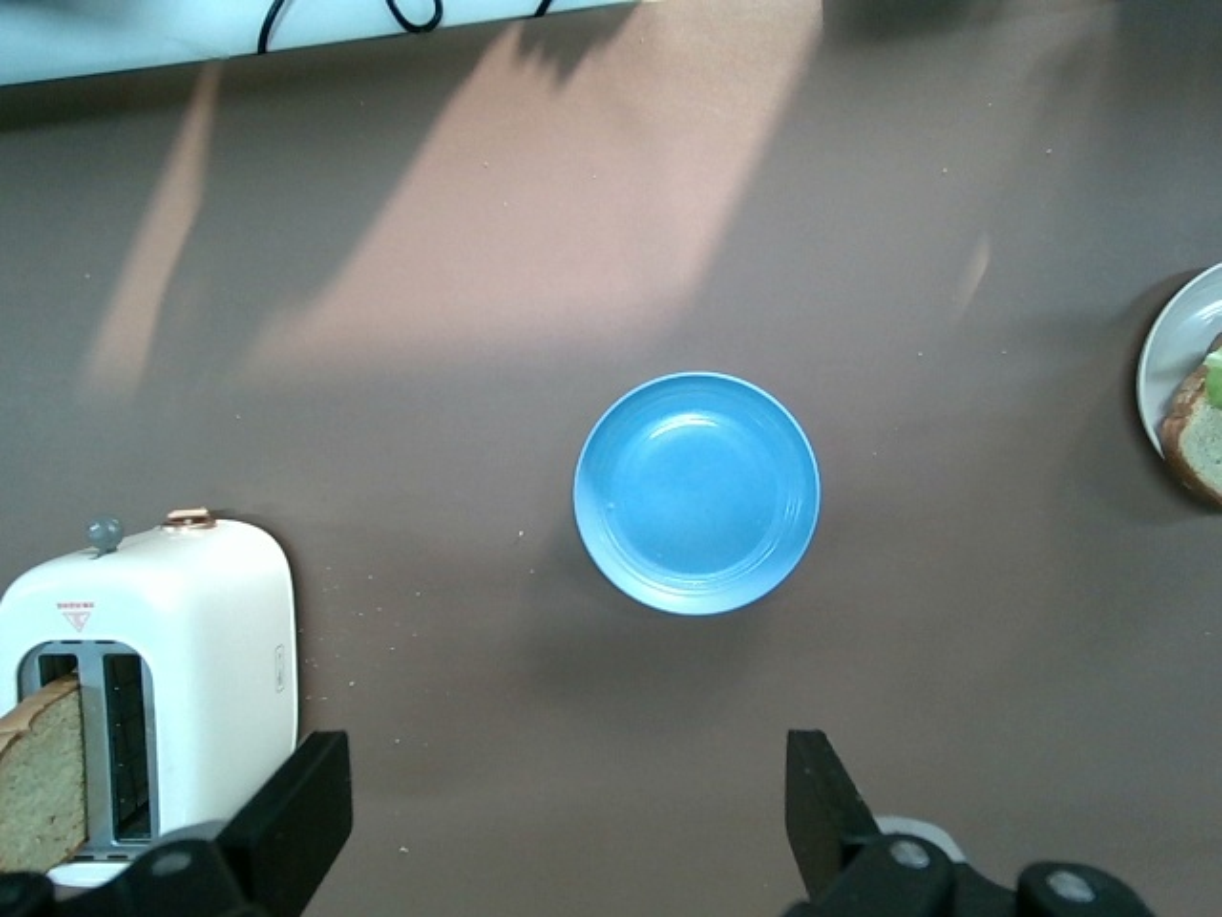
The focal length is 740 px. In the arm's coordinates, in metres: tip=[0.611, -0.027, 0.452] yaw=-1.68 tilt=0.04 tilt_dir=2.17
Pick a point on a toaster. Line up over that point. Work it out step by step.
Toaster: at (172, 625)
Spot straight below the gripper: (621, 479)
Gap right in the picture: about -0.288 m
Gap up in the picture: about -0.071 m
Picture right, in the arm's axes = (cos(yaw), sin(yaw)) = (cos(-1.68), sin(-1.68)) = (-0.109, -0.994)
Picture up, in the arm's axes = (-sin(yaw), cos(yaw)) = (0.994, -0.109)
Move = gap right * picture right + gap up * picture up = -0.288 * (-0.109, -0.994) + (-0.071) * (0.994, -0.109) = (-0.039, 0.294) m
New position = tip + move = (0.611, -0.027) + (-0.039, 0.294) = (0.572, 0.267) m
Length of the move = sqrt((-0.039)^2 + 0.294^2) = 0.297 m
Already lined up (within 0.02 m)? 0.297 >= 0.02, so no
